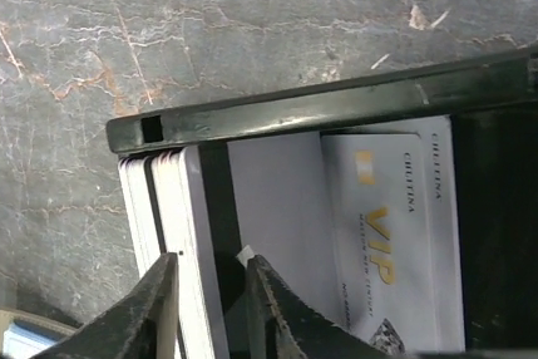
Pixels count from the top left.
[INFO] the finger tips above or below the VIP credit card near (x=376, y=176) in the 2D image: below
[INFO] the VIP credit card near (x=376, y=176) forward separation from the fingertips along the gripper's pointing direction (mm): 26
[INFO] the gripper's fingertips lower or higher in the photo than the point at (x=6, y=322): higher
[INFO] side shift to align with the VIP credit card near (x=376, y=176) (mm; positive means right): +54
